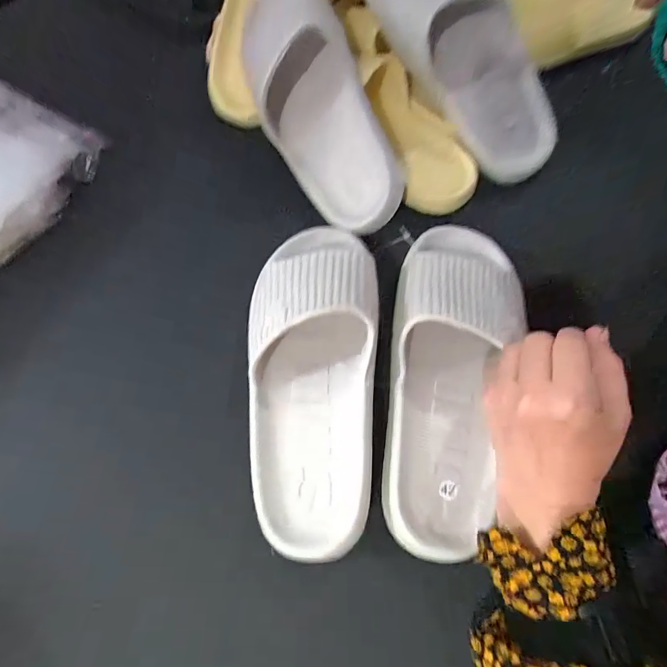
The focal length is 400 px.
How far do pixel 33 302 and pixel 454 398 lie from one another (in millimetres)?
436

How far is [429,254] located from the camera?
33.4cm

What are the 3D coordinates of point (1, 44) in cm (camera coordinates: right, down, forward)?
(-57.6, -50.1, 68.7)

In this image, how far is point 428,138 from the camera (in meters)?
0.403

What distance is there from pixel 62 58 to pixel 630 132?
2.810ft

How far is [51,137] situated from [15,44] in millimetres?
463

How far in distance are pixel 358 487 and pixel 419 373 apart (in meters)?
0.102

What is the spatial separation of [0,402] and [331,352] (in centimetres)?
36.1

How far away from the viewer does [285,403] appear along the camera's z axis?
12.46 inches

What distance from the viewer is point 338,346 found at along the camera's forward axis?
34.5cm

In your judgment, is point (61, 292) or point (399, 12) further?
point (399, 12)

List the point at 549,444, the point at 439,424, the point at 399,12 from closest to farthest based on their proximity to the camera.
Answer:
the point at 549,444 < the point at 439,424 < the point at 399,12

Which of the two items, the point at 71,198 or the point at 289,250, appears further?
the point at 71,198

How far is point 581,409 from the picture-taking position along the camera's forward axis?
0.225 metres

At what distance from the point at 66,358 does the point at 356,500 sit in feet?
1.225

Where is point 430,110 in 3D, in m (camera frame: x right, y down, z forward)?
(0.105, -0.243, 0.430)

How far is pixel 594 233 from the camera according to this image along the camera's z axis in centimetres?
39.6

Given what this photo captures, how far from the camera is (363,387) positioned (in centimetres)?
31.2

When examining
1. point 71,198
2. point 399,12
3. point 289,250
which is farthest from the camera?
point 399,12

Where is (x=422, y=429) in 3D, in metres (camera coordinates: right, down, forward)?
(0.070, 0.075, 0.311)

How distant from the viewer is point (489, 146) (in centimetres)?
39.6

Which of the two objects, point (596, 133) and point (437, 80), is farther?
point (437, 80)

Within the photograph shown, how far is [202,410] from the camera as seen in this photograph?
535 millimetres
